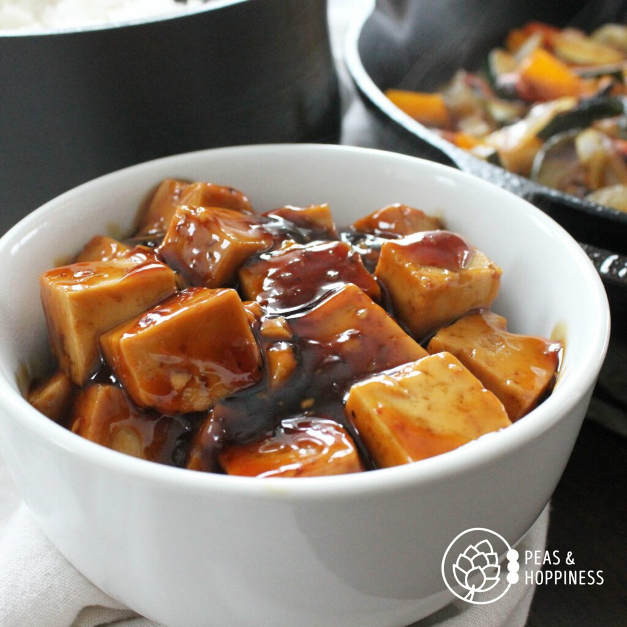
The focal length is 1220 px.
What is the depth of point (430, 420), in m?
0.217
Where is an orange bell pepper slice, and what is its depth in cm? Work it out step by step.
Location: (422, 107)
Edges: (386, 90), (451, 120)
Size in pixels = √((451 − 386)² + (120 − 90)²) = 72 px
Real size ≈ 2.5 cm
Distance from the camera = focal length × real size ÷ size in pixels = 1220 × 2.5 ÷ 72 = 42.4 cm
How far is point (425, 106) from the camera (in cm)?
43.3
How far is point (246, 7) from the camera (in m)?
0.293
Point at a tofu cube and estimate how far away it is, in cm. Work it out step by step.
Location: (422, 410)
Edges: (348, 419), (498, 400)
Size in pixels = √((498 − 348)² + (419 − 400)²) = 151 px
Real size ≈ 2.7 cm
Distance from the camera = focal length × real size ÷ size in pixels = 1220 × 2.7 ÷ 151 = 21.8 cm
